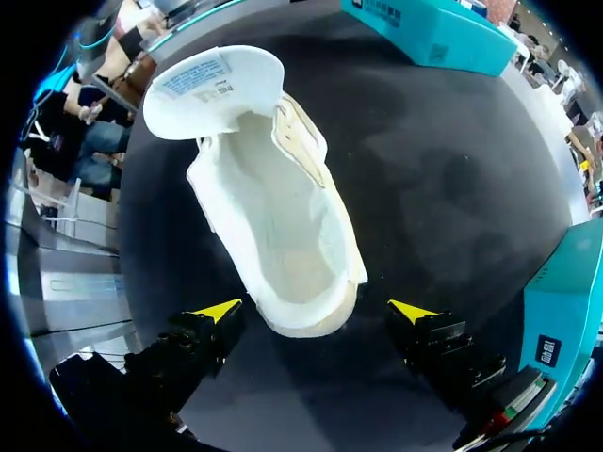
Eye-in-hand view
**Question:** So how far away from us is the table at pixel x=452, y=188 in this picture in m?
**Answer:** roughly 0.196 m

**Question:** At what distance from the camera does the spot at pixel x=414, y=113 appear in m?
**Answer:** roughly 0.215 m

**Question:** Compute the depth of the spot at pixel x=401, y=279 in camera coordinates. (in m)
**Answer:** roughly 0.190 m

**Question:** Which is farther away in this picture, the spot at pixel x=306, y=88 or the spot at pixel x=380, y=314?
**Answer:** the spot at pixel x=306, y=88

